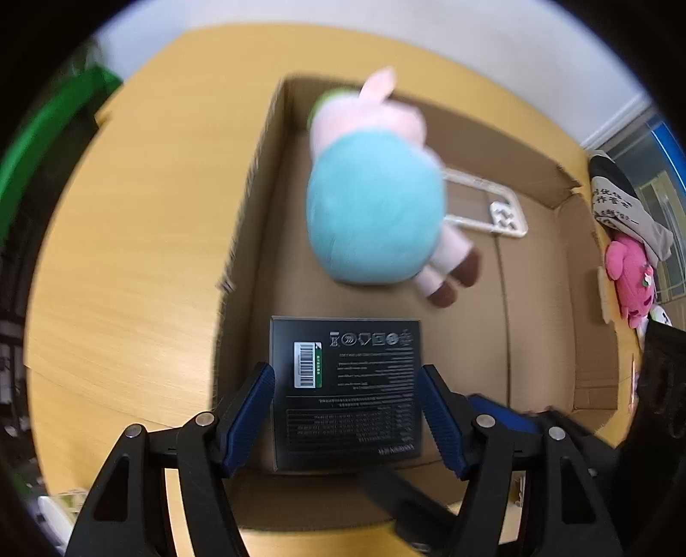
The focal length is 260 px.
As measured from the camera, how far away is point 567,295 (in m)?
0.294

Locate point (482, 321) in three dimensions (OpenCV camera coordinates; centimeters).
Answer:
(14.3, 2.7, 24.7)

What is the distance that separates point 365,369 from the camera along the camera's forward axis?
16.6cm

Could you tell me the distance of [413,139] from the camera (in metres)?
0.164

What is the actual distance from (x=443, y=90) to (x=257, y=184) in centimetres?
44.7

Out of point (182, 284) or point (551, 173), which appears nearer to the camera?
point (182, 284)

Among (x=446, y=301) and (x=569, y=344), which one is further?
(x=569, y=344)

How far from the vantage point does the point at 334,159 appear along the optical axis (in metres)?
0.161

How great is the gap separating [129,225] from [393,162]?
258 mm

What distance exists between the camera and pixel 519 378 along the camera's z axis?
0.243 metres

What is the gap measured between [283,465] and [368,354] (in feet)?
0.307

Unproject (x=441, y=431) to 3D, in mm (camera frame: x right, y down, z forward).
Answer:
(36, 50, 84)

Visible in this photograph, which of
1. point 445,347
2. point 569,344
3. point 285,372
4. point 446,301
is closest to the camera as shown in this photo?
point 285,372

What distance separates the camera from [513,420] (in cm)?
12.7

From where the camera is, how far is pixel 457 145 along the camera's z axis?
0.258m

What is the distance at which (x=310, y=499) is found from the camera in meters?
0.134

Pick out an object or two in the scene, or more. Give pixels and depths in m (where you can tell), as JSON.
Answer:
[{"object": "pink plush toy", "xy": [630, 274]}, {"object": "clear phone case", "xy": [492, 205]}, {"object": "printed bag", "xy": [617, 205]}, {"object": "wooden table", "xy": [128, 240], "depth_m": 0.196}, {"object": "open cardboard box", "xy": [536, 274], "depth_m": 0.283}, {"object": "black product box", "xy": [345, 385], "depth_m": 0.161}]

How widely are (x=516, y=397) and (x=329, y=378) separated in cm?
22.6
